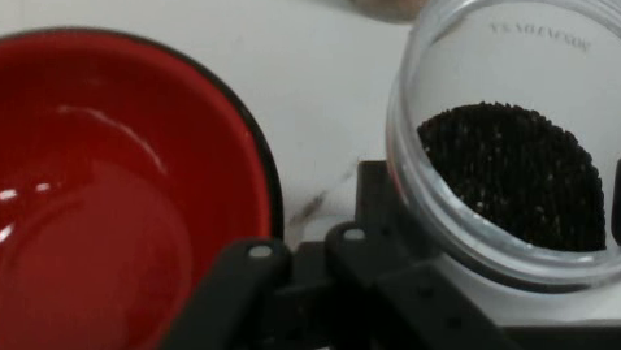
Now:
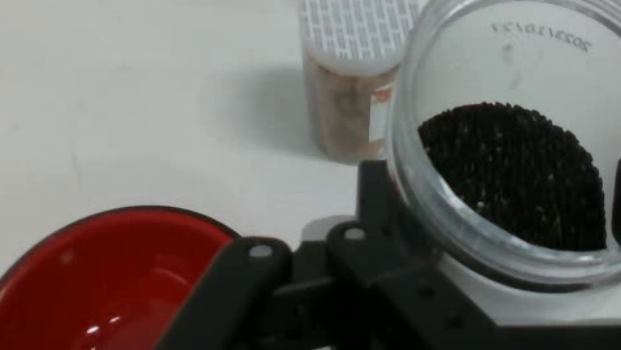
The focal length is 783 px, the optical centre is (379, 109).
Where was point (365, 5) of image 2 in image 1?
out of view
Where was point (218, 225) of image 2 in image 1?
[196, 67]
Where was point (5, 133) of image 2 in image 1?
out of view
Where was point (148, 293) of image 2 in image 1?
[94, 155]
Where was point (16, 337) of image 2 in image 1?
out of view
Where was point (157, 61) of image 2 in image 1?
out of view
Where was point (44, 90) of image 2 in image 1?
out of view
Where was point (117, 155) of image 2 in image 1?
out of view
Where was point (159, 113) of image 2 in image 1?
out of view
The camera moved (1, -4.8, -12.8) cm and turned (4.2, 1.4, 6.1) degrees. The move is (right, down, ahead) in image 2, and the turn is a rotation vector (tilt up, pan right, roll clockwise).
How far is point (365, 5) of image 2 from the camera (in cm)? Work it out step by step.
Same point in image 1: out of view, so can't triangulate
Depth ~ 41.4 cm
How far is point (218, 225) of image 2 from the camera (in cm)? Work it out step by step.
Same point in image 1: (196, 67)
Lens distortion: small
With the camera's turn undone = (196, 67) rotated by (-4.2, -1.4, -6.1) degrees = (175, 145)
Shift in y = 145 - 225 = -80 px
Pixels from centre = 145 - 109 = 36 px
Depth = (focal length * move down - pixels from centre * move ahead) / shift = (783 * (-4.8) - 36 * (-12.8)) / (-80) = (-3758.4 - (-460.8)) / (-80) = -3297.6 / (-80) = 41.2 cm
